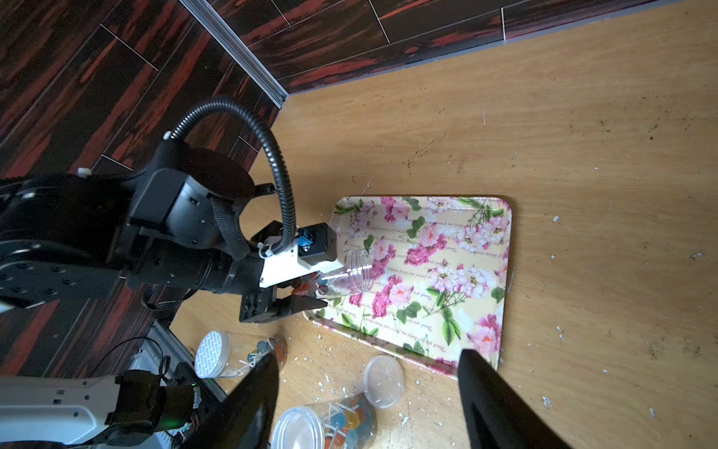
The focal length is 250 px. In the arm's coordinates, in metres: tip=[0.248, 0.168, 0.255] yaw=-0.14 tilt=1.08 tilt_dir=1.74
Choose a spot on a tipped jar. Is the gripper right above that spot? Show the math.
Tipped jar: at (351, 272)
Where the gripper would land: (473, 376)
Offset right in the picture ≈ -0.089 m
Offset up in the picture ≈ 0.090 m
Picture right, in the arm's axes = (cos(yaw), sin(yaw)) = (cos(-0.14), sin(-0.14)) = (0.990, -0.140)
Picture up, in the arm's axes = (-sin(yaw), cos(yaw)) = (0.140, 0.990)
Move = offset right · picture right + offset up · picture up = -0.089 · (0.990, -0.140) + 0.090 · (0.140, 0.990) = (-0.076, 0.102) m
Target = tip + move = (0.248, 0.168) + (-0.076, 0.102) = (0.172, 0.270) m
Distance to move = √((-0.076)² + 0.102²) = 0.127 m
Lined up (within 0.02 m)? 0.127 ≥ 0.02, so no
